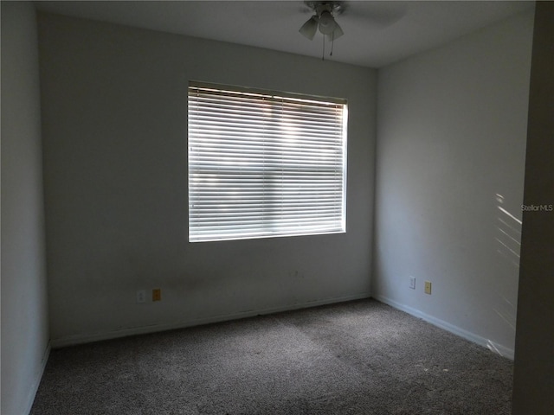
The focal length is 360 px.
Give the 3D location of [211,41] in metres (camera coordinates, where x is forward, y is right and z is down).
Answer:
(3.20, -0.58, -1.48)

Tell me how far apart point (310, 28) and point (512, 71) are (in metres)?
1.55

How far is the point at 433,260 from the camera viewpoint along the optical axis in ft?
11.2

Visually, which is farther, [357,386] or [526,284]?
[357,386]

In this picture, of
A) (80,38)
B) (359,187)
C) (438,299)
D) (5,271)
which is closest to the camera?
(5,271)

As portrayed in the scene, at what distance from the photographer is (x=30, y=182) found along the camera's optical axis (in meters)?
2.30

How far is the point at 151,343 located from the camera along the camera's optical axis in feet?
9.55

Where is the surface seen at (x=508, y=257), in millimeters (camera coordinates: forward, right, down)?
(2762, 1771, 381)

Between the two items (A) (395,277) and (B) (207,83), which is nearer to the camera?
(B) (207,83)

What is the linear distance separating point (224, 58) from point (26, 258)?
2243 millimetres

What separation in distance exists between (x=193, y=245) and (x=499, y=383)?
98.7 inches

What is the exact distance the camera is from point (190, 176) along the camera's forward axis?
3223 mm

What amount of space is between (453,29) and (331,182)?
175 cm

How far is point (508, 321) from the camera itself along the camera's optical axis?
2762 mm

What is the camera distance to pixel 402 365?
260cm

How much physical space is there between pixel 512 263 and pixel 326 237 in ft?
5.55

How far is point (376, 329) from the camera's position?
10.6 ft

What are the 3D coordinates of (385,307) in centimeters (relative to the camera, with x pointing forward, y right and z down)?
(384, 115, 106)

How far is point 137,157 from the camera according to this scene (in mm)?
2990

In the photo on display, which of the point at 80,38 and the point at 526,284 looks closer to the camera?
the point at 526,284

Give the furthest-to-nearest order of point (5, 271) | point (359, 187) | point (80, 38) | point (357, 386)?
point (359, 187) > point (80, 38) > point (357, 386) > point (5, 271)

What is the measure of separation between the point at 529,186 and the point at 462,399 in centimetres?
149

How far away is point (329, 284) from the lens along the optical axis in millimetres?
3910
